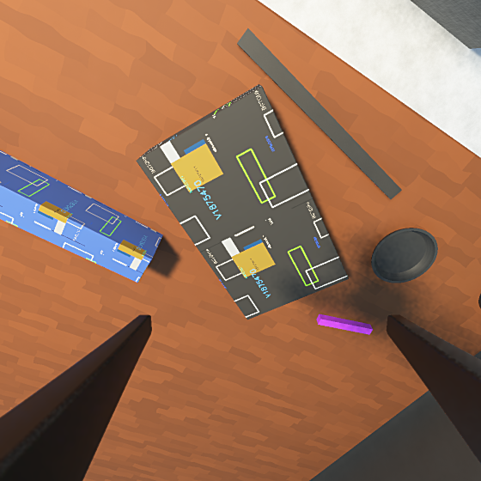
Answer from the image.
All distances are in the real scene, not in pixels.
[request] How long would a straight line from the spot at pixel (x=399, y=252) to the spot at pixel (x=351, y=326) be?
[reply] 13.8 cm
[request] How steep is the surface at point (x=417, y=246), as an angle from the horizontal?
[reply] 0°
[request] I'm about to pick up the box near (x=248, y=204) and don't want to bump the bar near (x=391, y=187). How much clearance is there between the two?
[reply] 1.2 cm
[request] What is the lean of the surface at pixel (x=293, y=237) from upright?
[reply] 90°
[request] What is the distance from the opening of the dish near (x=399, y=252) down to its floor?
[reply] 1.1 cm
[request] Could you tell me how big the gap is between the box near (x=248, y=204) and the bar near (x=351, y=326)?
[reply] 8.9 cm
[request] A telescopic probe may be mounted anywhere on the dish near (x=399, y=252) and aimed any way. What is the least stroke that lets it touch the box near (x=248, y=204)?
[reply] 4.3 cm
